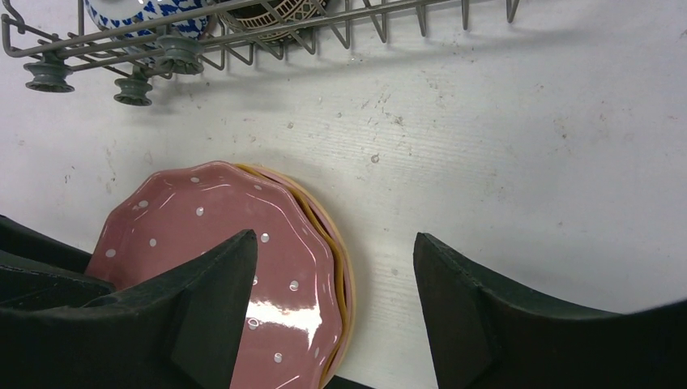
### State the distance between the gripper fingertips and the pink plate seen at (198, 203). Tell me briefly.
From the end effector fingertips to the pink plate seen at (198, 203) it is 15.5 cm.

